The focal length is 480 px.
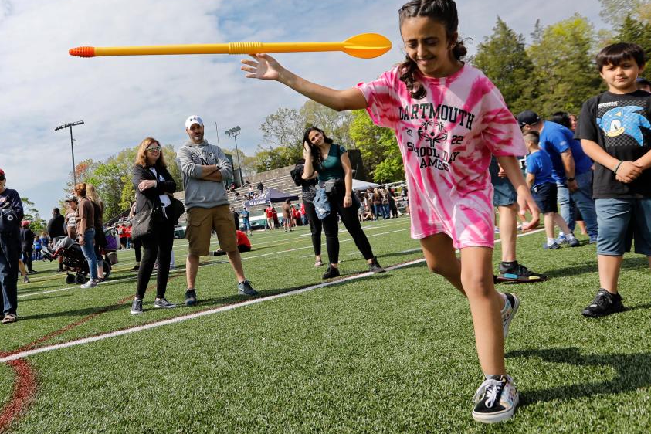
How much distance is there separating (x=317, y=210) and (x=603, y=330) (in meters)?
4.38

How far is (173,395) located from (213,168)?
132 inches

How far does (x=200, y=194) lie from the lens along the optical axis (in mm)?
5653

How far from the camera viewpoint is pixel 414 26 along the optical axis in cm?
222

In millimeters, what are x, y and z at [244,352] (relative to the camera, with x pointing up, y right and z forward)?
(-937, -560, 3352)

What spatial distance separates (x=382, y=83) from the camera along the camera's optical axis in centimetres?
242

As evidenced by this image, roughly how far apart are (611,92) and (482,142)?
168 cm

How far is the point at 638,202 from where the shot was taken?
10.9 feet

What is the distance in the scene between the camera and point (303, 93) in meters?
2.36

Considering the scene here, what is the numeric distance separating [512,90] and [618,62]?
191ft

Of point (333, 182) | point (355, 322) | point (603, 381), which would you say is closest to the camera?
point (603, 381)

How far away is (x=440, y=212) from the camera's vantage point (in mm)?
2402

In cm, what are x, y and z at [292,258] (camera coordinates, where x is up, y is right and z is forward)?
(-86, -69, 1010)

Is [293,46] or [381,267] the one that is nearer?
[293,46]

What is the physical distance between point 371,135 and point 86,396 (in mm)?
61767

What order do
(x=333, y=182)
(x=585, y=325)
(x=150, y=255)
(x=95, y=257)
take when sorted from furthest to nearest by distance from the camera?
(x=95, y=257)
(x=333, y=182)
(x=150, y=255)
(x=585, y=325)

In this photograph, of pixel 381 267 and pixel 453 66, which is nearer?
pixel 453 66

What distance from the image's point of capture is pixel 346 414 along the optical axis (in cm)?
217

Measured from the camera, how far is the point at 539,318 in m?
3.33

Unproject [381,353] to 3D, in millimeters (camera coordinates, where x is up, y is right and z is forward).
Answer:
(-835, 346, 2969)

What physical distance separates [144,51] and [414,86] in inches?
51.4

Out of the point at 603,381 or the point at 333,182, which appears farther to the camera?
the point at 333,182

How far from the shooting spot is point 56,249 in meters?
9.78
